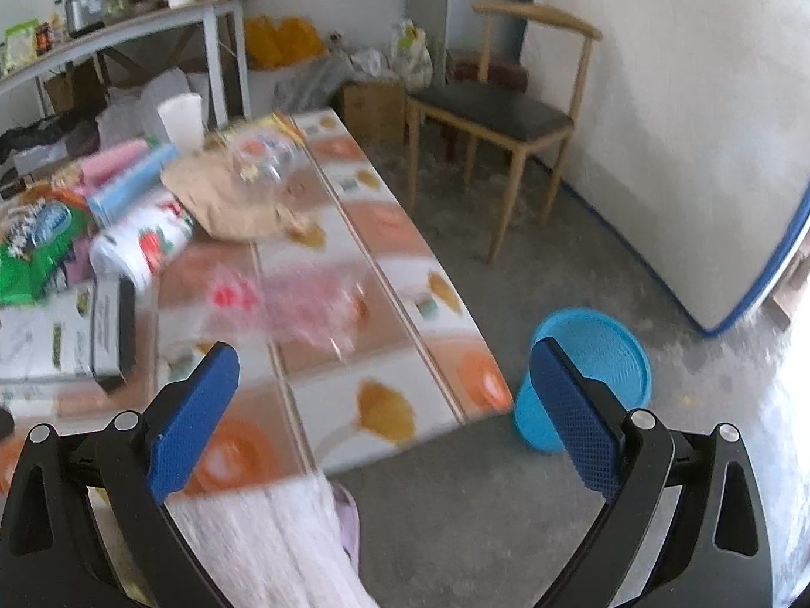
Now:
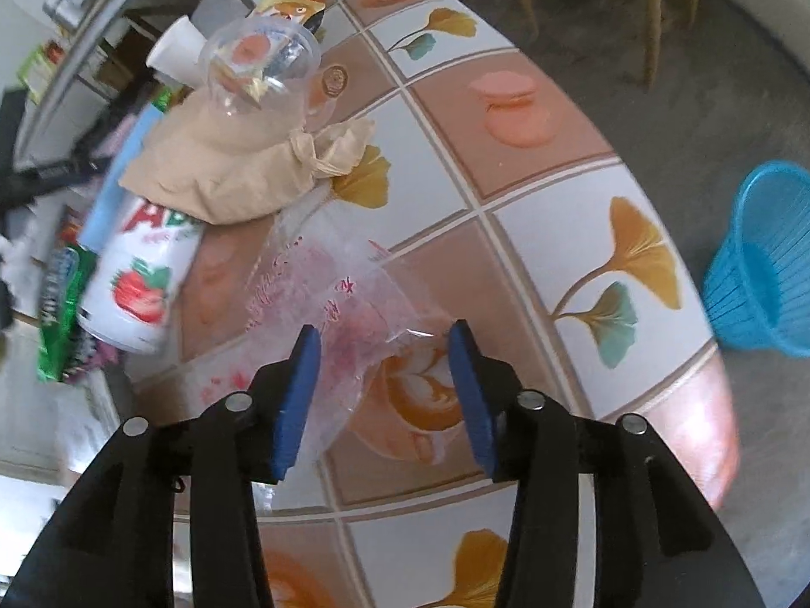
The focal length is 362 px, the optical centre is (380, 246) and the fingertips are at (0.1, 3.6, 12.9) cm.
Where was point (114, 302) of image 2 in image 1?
[139, 246]
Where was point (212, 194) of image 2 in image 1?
[219, 216]
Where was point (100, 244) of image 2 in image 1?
[115, 209]
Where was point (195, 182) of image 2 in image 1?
[210, 205]
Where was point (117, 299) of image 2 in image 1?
[141, 245]
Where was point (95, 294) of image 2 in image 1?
[125, 235]
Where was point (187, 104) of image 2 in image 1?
[202, 159]
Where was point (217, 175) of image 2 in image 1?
[221, 207]
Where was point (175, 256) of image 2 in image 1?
[178, 240]
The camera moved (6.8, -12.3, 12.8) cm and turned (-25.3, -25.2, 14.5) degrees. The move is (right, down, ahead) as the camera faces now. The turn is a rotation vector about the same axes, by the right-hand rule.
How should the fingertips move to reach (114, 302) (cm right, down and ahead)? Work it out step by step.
In image 1: (139, 246)
Lens distortion: noticeable, but triangulation still works here
Without the rotation = (139, 246) rotated by (25.3, 25.2, -14.5) degrees = (306, 127)
Parallax in x = 306 − 114 = 192 px
Pixels from centre = 306 − 380 = -74 px
Depth = (focal length × move right − pixels from centre × move ahead) / parallax = (362 × 6.8 − (-74) × 12.8) / 192 = (2461.6 − (-947.2)) / 192 = 3408.8 / 192 = 17.8 cm
Right of the camera ≈ -16.6 cm
Down from the camera ≈ 3.5 cm
From the fingertips = (right, down, depth) − fingertips = (-16.6, 3.5, 17.8) − (0.1, 3.6, 12.9) = (-16.7, -0.1, 4.9) cm
Between the fingers? no
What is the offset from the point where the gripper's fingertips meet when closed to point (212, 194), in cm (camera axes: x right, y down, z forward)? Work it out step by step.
In image 1: (219, 216)
Lens distortion: small
Without the rotation = (219, 216) rotated by (25.3, 25.2, -14.5) degrees = (357, 73)
Parallax in x = 357 − 212 = 145 px
Pixels from centre = 357 − 380 = -23 px
Depth = (focal length × move right − pixels from centre × move ahead) / parallax = (362 × 6.8 − (-23) × 12.8) / 145 = (2461.6 − (-294.4)) / 145 = 2756 / 145 = 19.0 cm
Right of the camera ≈ -9.6 cm
Down from the camera ≈ -2.9 cm
From the fingertips = (right, down, depth) − fingertips = (-9.6, -2.9, 19.0) − (0.1, 3.6, 12.9) = (-9.7, -6.5, 6.1) cm
Between the fingers? no
